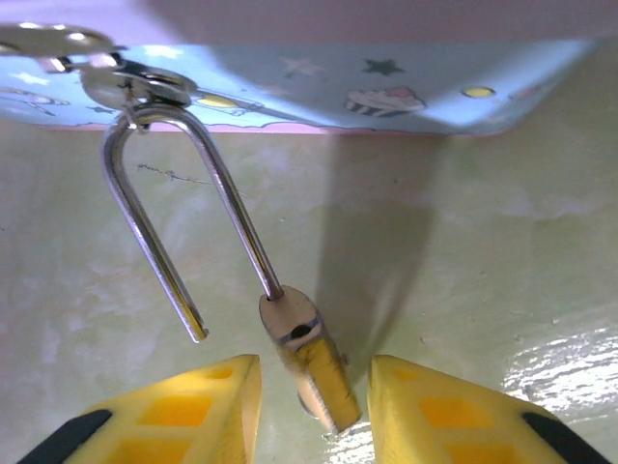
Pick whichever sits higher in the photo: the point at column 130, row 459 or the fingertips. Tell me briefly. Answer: In the photo, the fingertips appear higher than the point at column 130, row 459.
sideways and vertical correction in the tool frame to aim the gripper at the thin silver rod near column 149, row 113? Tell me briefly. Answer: You'd move 4 centimetres to the left and 6 centimetres up.
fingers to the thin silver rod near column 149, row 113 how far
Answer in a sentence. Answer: Right now, the thin silver rod near column 149, row 113 is 7 centimetres from the gripper tips.
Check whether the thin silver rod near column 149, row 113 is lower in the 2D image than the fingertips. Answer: No.
